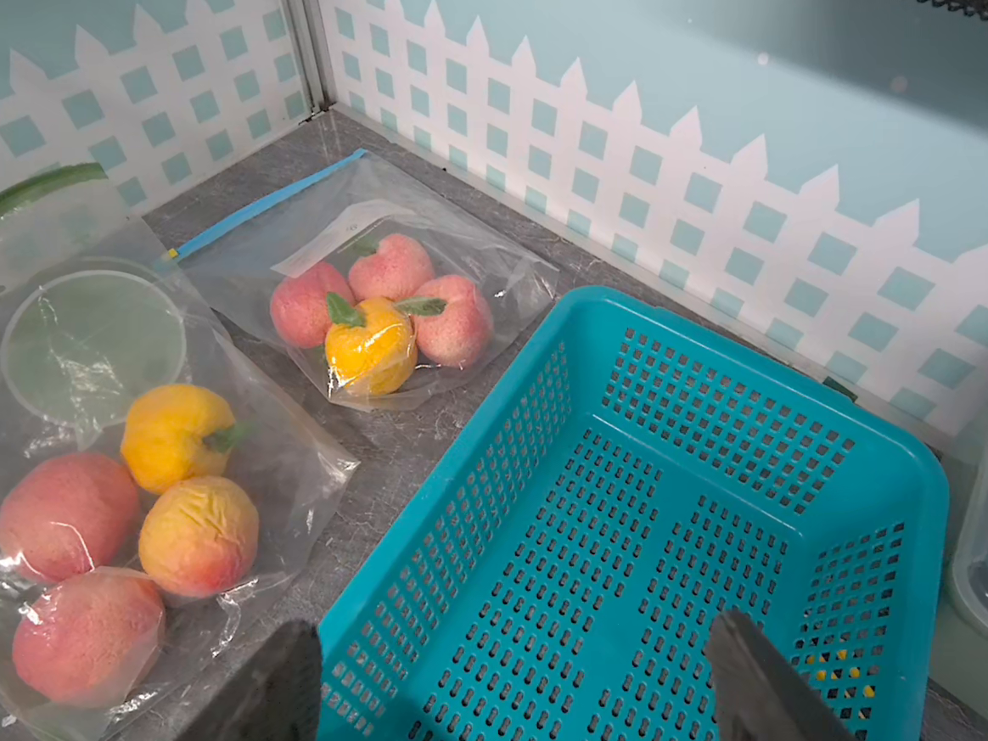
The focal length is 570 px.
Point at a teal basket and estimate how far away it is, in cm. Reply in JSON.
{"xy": [589, 521], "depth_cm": 43.1}
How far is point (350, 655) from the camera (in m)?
0.293
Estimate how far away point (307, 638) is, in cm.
8.9
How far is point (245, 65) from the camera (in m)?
0.706
